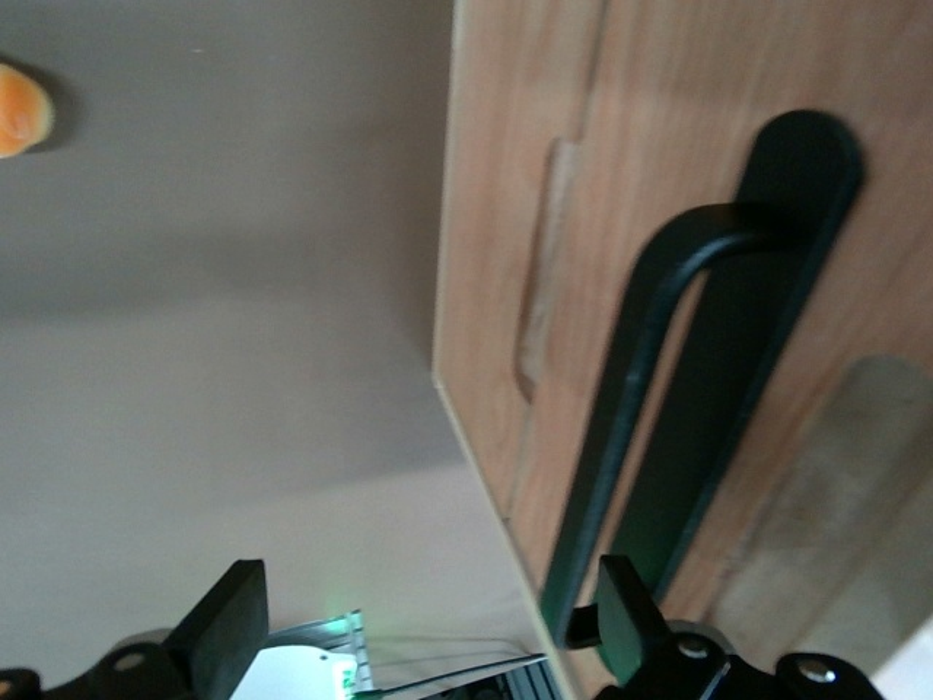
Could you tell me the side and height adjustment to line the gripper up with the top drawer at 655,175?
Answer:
6.9 cm right; 10.5 cm up
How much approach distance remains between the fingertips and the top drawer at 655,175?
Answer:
2.7 cm
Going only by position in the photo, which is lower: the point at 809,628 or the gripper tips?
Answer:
the point at 809,628
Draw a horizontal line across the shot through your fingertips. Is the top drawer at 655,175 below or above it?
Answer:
above
